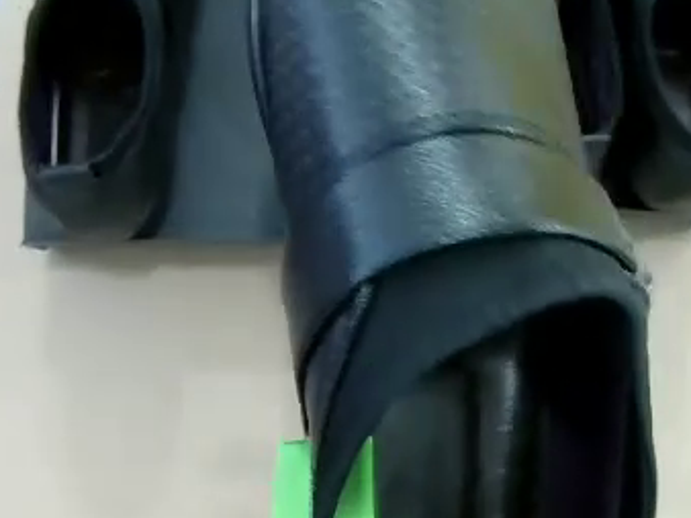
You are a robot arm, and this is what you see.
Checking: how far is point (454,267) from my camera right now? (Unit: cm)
11.7 cm
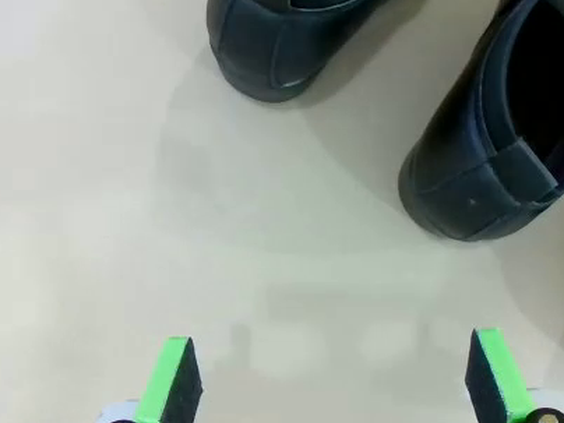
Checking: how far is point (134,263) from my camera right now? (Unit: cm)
25.7 cm
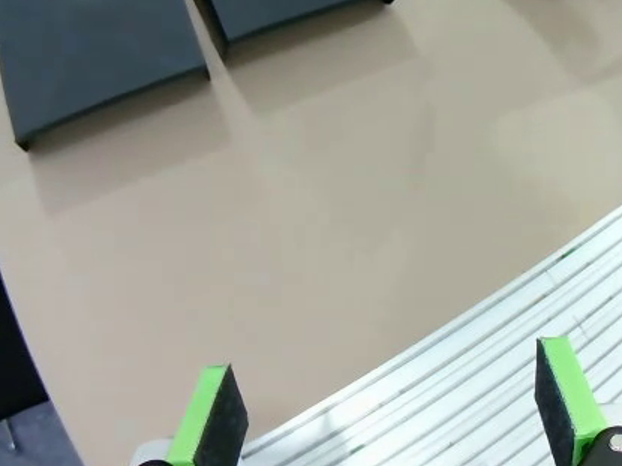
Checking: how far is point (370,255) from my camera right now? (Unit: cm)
54.7 cm
